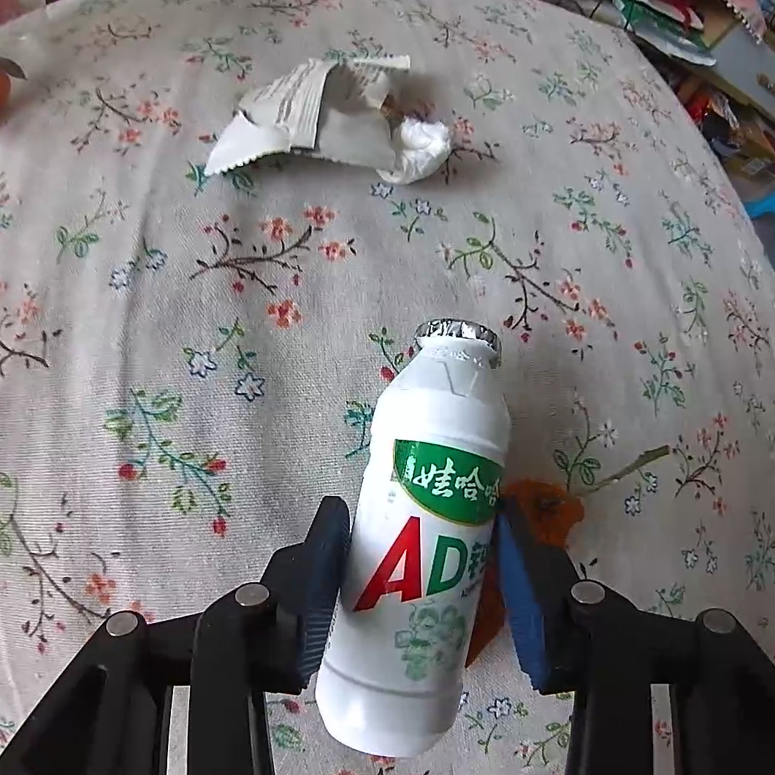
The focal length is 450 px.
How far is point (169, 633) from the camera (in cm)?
6.3
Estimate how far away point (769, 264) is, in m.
0.276
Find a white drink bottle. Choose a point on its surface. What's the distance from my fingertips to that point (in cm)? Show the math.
Where the fingertips would meet: at (422, 510), depth ≈ 13.1 cm
White drink bottle: at (422, 560), depth ≈ 8.8 cm
Forward = object depth - fingertip depth = 8.8 - 13.1 = -4.3 cm
Right of the fingertips ≈ 0.0 cm
Down from the fingertips ≈ 0.0 cm
Straight-line distance = sqrt(forward^2 + right^2 + down^2) = sqrt((-4.3)^2 + 0.0^2 + 0.0^2) = 4.3 cm
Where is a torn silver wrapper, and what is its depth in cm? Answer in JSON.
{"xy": [312, 115], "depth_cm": 14.5}
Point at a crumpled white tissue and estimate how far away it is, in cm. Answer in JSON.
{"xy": [422, 147], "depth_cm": 17.0}
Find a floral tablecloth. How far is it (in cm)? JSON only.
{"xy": [144, 312], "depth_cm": 13.3}
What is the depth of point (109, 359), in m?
0.125
